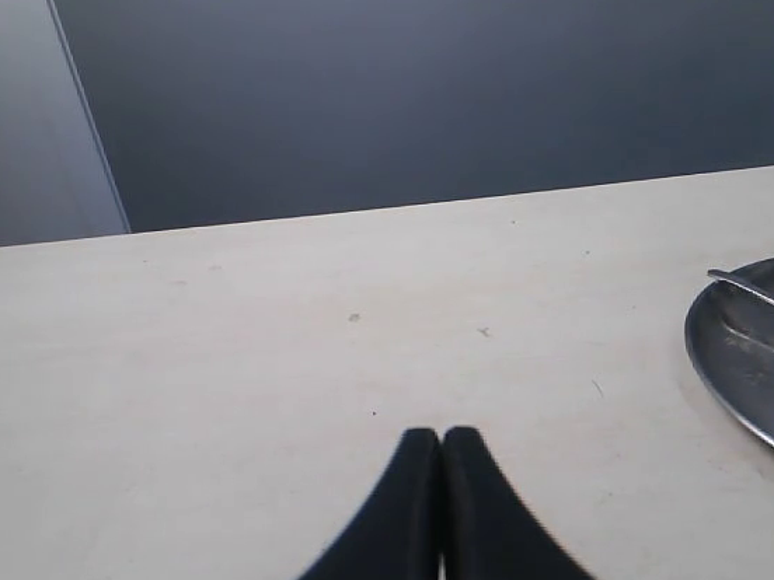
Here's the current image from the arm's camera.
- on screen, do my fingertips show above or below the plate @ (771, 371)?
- The fingertips appear below the plate @ (771, 371) in the image.
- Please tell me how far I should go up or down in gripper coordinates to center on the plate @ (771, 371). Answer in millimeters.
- Go 119 mm down.
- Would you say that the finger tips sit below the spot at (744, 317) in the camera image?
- Yes.
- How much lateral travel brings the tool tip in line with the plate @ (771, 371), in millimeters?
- Probably 205 mm to the right.
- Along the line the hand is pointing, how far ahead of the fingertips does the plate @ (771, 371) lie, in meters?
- Around 0.279 m forward.
